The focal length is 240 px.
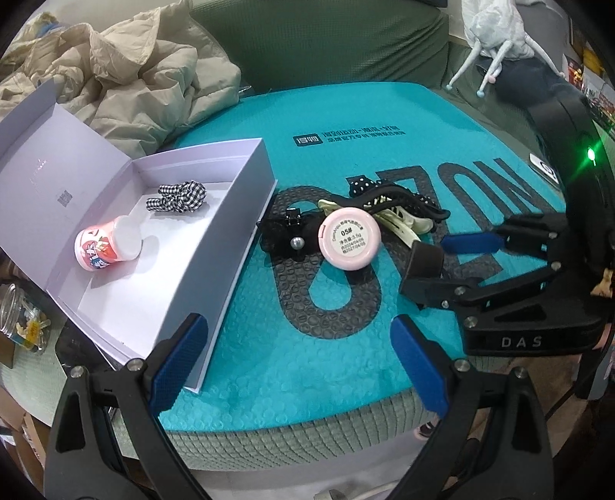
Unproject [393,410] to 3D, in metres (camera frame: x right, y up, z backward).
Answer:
(0.069, -0.121, -0.135)

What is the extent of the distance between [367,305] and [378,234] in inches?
2.17

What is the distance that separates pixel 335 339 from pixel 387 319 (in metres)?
0.042

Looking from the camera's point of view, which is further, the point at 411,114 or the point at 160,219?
the point at 411,114

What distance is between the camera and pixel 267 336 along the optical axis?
165 millimetres

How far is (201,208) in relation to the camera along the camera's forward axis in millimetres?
251

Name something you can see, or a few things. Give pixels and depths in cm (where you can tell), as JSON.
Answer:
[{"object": "teal mailer", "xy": [384, 115], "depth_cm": 37.9}, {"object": "black polka-dot clip", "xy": [400, 196], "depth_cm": 18.9}, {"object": "round pink compact", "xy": [349, 239], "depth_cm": 17.8}, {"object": "glass jar", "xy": [23, 319]}, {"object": "checked scrunchie", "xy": [179, 197], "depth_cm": 23.1}, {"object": "crumpled beige jacket", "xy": [146, 85], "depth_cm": 31.1}]

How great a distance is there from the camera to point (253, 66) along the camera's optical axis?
0.471 metres

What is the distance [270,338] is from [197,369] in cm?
5.9

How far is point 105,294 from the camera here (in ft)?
0.654

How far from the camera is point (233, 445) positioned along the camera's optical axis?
0.126 meters

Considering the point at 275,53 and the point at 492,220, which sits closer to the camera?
the point at 492,220

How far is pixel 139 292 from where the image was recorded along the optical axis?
0.195 m

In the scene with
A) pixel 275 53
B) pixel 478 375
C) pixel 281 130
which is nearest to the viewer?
pixel 478 375

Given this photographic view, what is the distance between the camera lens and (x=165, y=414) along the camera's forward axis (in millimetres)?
126

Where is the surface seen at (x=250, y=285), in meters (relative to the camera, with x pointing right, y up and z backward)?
(-0.042, -0.032, -0.194)

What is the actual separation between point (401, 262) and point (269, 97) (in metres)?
0.510

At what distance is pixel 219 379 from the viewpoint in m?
0.146
